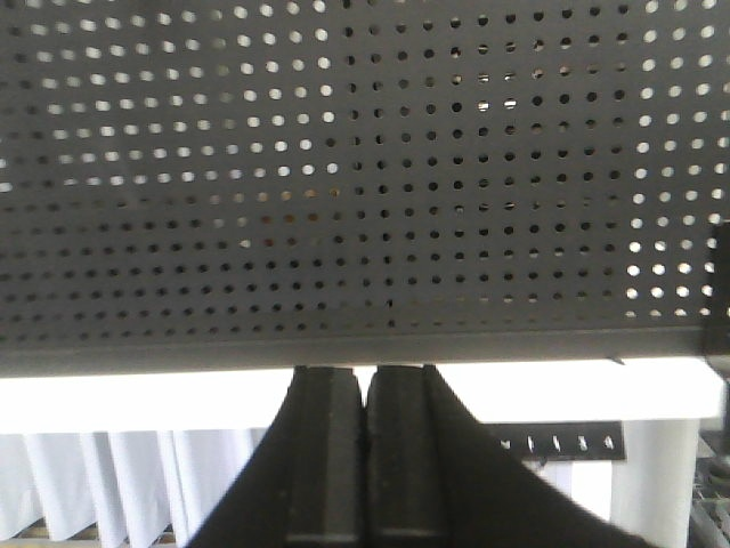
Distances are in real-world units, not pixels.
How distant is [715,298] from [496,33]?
8.70 inches

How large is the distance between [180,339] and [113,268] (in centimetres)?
6.8

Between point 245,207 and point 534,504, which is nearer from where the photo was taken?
point 534,504

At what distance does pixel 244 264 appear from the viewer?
1.276 ft

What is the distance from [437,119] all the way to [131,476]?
1199 millimetres

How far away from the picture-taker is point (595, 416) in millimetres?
362

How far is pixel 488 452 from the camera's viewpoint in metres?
0.081

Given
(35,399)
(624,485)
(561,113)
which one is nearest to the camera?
(561,113)

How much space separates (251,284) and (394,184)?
0.123m

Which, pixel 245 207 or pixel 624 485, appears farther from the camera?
pixel 624 485

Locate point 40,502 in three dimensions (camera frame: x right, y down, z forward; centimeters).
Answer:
(-74.8, 57.5, 131.8)

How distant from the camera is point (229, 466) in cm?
125.3

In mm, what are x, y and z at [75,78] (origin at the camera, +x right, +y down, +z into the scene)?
(-181, -112, 359)

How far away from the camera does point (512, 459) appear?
0.080 m

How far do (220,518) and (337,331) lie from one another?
33.3 cm

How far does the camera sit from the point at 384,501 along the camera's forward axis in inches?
2.89

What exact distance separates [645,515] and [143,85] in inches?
50.53

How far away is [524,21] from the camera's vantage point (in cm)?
33.3

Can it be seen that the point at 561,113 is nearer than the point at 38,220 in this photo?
Yes

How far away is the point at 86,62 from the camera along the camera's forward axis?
356 mm

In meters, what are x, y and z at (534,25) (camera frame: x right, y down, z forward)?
(0.100, -0.134, 0.333)

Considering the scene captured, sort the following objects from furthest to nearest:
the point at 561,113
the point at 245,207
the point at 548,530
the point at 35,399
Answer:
the point at 35,399
the point at 245,207
the point at 561,113
the point at 548,530

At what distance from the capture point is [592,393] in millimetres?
365
